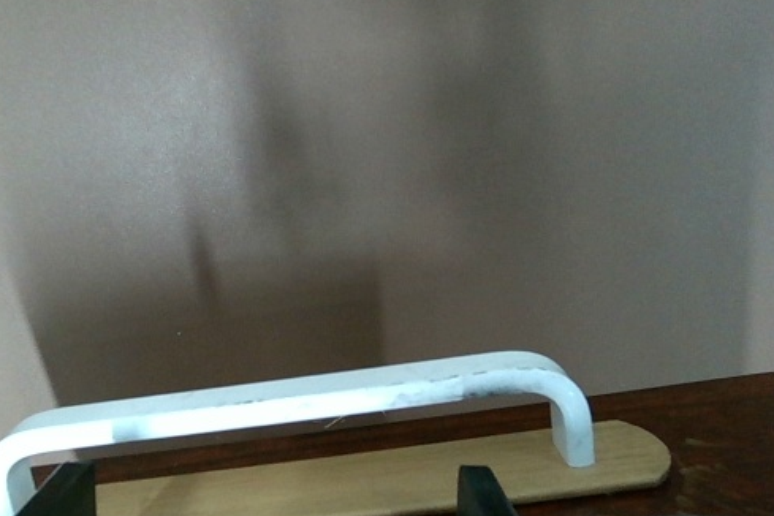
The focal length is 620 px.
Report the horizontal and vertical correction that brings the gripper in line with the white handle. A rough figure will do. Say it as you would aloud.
right by four centimetres, up by three centimetres
